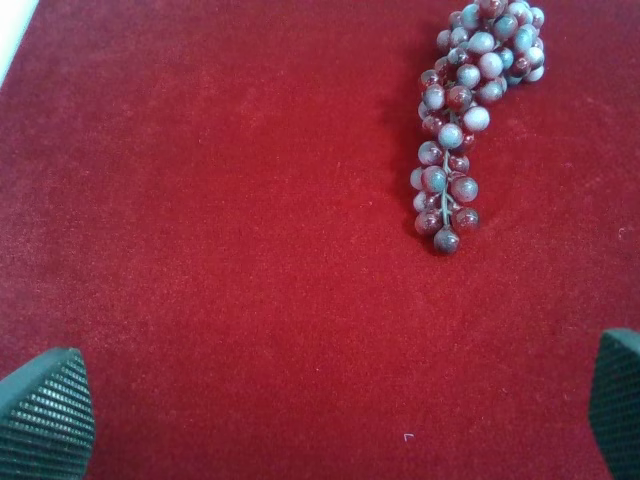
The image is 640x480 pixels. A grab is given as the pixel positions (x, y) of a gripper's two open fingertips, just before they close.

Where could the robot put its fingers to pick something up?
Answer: [[413, 128], [509, 124]]

